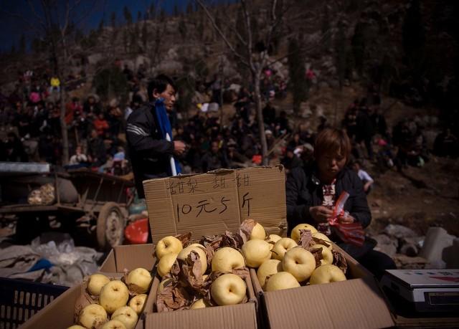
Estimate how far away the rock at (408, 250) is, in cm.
523.0
